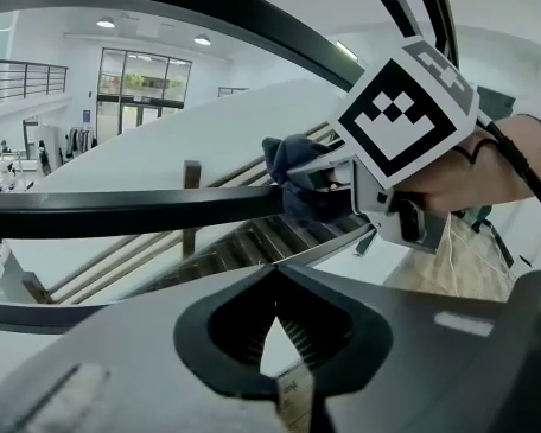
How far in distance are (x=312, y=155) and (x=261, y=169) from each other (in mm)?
1786

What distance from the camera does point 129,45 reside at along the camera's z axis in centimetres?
331.5

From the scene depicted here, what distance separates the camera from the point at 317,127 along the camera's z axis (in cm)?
199.3

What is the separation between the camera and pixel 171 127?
123.6 centimetres

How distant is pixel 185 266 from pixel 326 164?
220.8 centimetres

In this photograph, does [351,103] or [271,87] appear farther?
[271,87]

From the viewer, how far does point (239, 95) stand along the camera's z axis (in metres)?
1.35

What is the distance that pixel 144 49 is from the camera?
365.9 centimetres

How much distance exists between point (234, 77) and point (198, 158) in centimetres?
570.6

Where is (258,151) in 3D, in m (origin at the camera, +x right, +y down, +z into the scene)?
(-0.133, -0.678, 1.778)

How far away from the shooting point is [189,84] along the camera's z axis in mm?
5309

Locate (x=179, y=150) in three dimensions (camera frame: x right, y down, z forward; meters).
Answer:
(-0.794, -0.548, 1.377)

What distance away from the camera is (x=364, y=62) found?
111.66 inches

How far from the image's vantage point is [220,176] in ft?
5.64

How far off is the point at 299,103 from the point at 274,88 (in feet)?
1.21

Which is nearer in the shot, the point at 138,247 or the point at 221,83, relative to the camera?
the point at 138,247

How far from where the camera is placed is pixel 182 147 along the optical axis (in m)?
1.38

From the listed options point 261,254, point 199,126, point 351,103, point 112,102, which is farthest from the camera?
point 112,102

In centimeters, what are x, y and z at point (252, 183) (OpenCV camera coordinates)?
(-20.5, -36.4, 194.9)

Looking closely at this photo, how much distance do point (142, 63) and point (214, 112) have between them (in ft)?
21.36

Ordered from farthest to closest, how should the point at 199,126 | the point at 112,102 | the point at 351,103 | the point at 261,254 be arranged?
the point at 112,102 > the point at 261,254 > the point at 199,126 > the point at 351,103

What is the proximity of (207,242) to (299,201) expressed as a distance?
2033 mm
